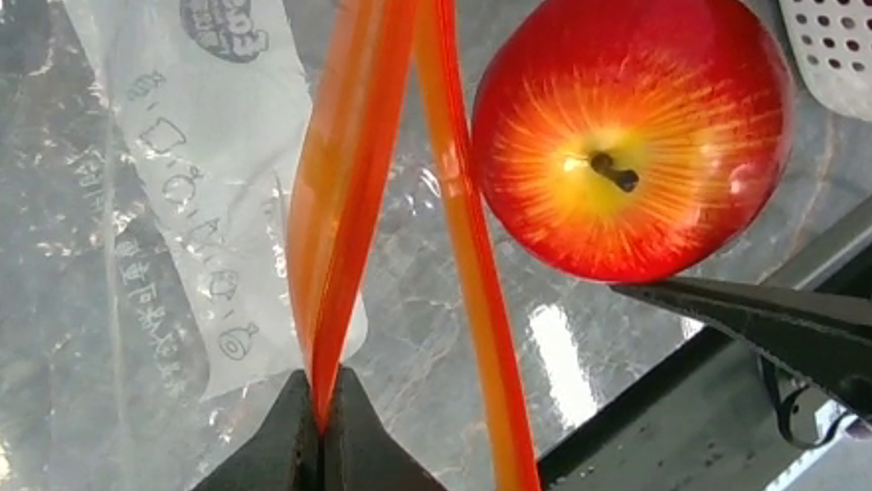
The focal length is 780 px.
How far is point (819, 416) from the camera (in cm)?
46.7
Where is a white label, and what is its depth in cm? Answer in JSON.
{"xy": [176, 8], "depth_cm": 24.6}
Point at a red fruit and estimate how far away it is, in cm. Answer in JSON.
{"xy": [633, 105], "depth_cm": 17.9}
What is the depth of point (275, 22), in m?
0.26
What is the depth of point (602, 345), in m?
0.37
